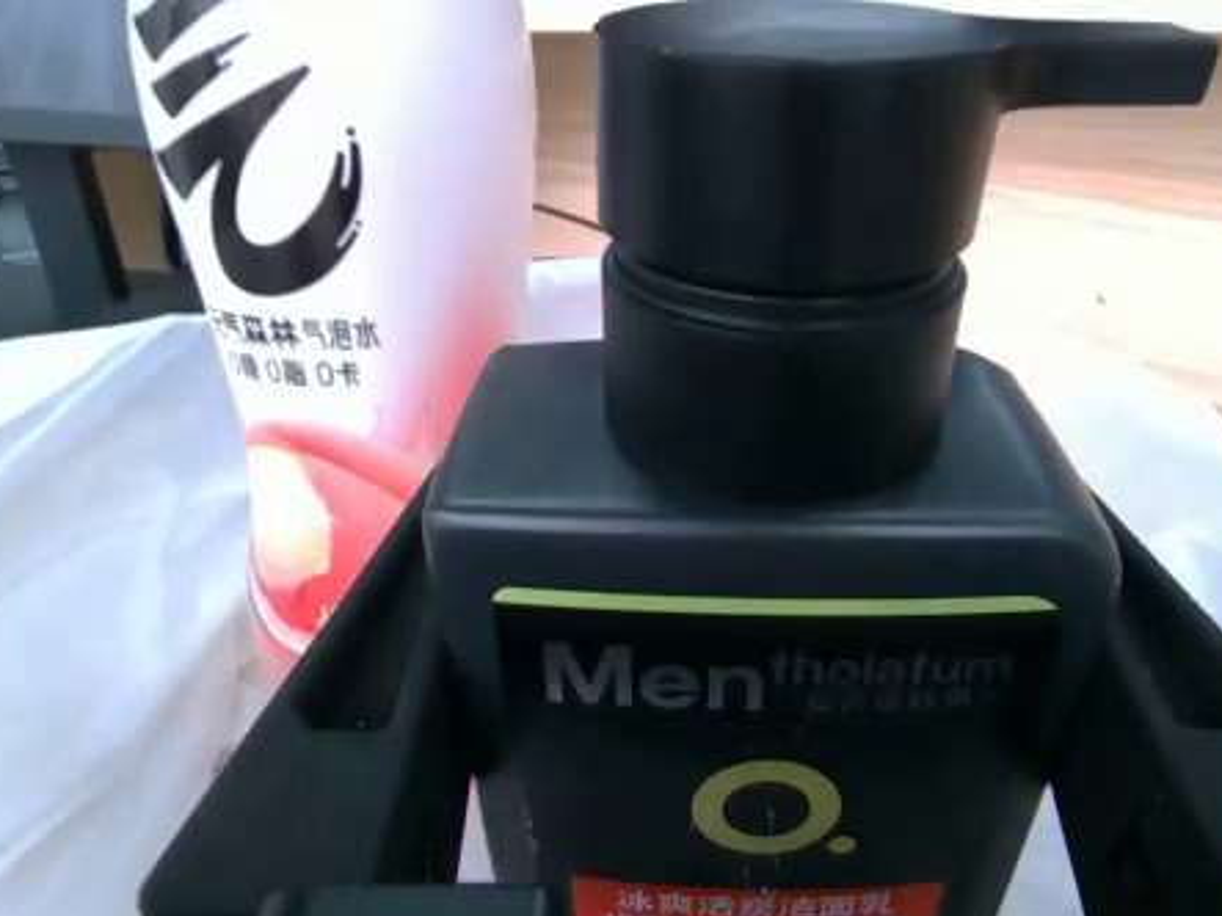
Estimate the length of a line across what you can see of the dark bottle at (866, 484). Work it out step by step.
Actual size ≈ 6.5 cm
Edges: (467, 411), (1105, 528)
Size in the image = √((1105 − 467)² + (528 − 411)²) = 649 px
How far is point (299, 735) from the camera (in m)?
0.080
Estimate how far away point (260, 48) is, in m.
0.129
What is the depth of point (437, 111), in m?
0.141
